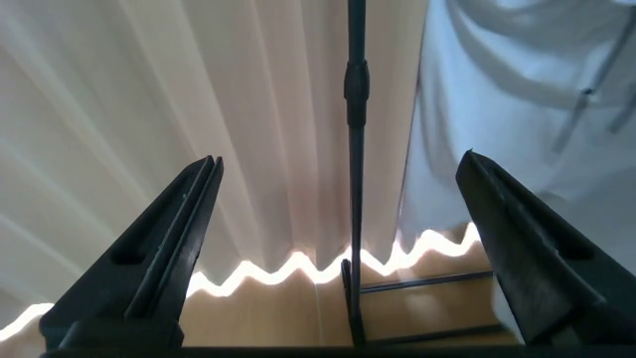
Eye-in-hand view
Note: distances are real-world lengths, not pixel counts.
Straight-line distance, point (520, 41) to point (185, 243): 53 cm.
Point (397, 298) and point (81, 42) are 100 cm apart.
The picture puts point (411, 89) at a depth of 64 cm.
